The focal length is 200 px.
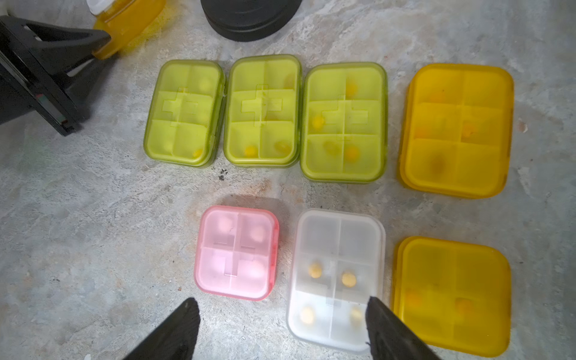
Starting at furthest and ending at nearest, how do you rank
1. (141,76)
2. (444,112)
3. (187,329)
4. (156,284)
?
(141,76) > (156,284) > (444,112) > (187,329)

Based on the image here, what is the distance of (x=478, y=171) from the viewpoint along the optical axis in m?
0.160

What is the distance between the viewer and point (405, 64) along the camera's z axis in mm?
204

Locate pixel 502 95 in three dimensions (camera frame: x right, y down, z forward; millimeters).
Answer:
(163, -60, 166)

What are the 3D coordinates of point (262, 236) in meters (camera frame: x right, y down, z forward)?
(-0.022, 0.046, 0.170)

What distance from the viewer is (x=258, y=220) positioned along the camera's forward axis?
0.173 meters

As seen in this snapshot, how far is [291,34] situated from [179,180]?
188 millimetres

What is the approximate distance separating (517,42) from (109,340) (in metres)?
0.465

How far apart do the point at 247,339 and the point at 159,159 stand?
0.179 meters

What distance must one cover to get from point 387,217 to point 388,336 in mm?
120

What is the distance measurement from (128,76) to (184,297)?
245 mm

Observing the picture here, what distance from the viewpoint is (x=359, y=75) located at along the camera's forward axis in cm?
18.3

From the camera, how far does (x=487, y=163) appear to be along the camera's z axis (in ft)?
0.526

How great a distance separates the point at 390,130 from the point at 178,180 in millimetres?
215

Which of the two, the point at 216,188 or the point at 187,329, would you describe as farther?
the point at 216,188

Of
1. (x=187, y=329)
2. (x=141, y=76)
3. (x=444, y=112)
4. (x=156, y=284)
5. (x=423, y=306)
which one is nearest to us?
(x=187, y=329)

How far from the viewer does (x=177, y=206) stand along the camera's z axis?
0.668ft

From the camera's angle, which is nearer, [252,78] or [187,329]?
[187,329]

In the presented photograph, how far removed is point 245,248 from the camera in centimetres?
16.8

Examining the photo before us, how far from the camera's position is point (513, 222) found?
171mm

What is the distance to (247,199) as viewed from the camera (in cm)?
19.8

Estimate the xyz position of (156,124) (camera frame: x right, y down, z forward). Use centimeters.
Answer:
(-13.0, -5.1, 19.7)

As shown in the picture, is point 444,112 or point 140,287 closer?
point 444,112
